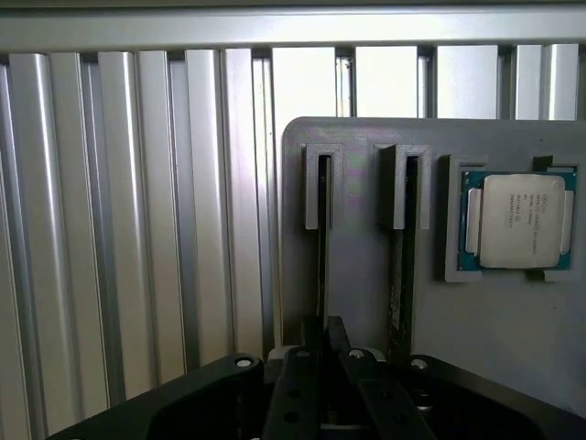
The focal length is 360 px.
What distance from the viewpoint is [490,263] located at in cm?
15.9

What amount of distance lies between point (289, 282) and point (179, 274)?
0.055 metres

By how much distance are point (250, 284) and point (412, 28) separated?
0.146 meters

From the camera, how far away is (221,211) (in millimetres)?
175

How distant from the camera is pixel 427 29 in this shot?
171mm

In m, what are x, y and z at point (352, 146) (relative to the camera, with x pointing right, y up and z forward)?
(0.028, 0.036, 0.166)

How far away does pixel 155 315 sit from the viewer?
0.177m

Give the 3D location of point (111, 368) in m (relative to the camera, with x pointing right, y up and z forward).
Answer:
(-0.090, -0.072, 0.178)

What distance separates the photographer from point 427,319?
174 mm

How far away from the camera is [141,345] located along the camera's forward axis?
0.581 feet

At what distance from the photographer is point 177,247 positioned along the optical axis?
175 millimetres

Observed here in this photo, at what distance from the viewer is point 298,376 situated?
96 millimetres

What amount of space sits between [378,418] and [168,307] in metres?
0.129

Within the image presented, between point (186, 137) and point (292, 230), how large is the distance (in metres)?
0.068

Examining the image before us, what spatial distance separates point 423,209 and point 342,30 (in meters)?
0.094

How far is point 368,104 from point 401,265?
78 mm

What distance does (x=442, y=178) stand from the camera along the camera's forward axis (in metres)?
0.164

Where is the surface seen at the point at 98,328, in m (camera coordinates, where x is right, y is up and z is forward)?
(-0.095, -0.051, 0.176)
